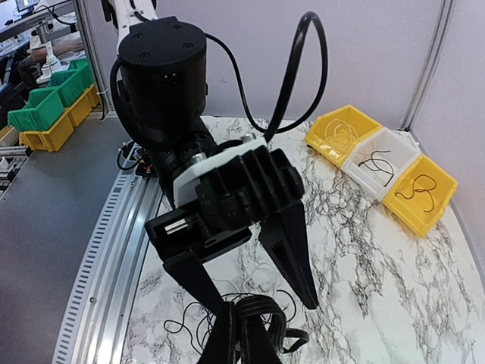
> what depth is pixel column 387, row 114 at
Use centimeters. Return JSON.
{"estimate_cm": 76.2}
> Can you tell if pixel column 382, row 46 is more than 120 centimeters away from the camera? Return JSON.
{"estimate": false}
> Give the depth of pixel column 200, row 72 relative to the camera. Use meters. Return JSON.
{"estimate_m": 0.153}
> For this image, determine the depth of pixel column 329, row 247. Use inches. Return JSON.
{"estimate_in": 17.9}
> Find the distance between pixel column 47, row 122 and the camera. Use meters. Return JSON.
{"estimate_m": 0.590}
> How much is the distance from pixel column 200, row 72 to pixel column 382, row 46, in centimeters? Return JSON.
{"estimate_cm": 70.9}
